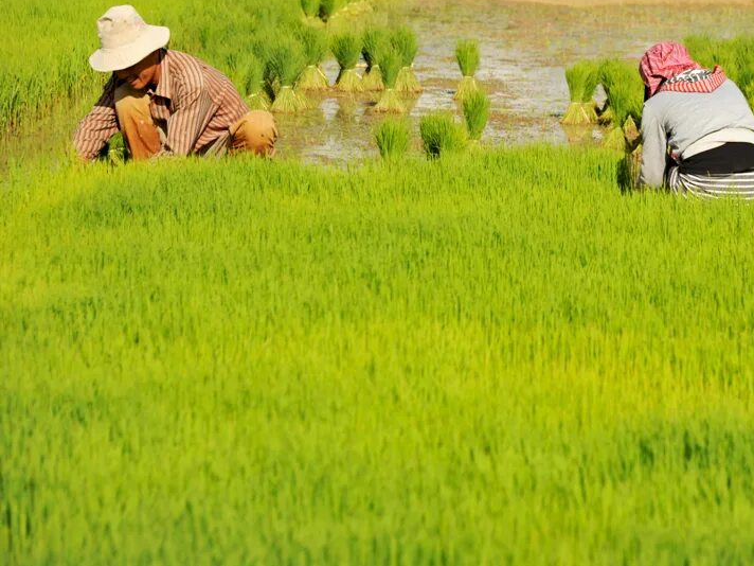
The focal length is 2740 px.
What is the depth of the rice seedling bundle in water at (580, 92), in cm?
1640.6
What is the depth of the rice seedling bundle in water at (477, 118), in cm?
1446.9
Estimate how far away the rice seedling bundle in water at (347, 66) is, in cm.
1850.0
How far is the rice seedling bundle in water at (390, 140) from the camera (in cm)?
1279.7
